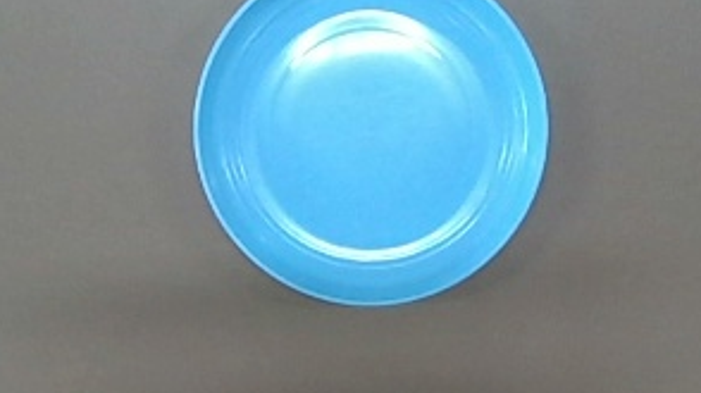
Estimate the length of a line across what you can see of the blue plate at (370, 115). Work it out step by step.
Actual size ~ 19.5 cm
Opposite edges: (196, 127), (547, 127)
Size in the image = 547 - 196 = 351 px
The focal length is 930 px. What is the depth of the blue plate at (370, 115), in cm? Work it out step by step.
Distance = focal length * actual size / size in the image = 930 * 19.5 / 351 = 51.7 cm
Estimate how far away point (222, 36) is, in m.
0.504
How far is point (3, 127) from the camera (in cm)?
53.7
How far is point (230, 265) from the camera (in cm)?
55.3
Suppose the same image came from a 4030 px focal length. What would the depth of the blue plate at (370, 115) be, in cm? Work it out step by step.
Distance = focal length * actual size / size in the image = 4030 * 19.5 / 351 = 223.9 cm
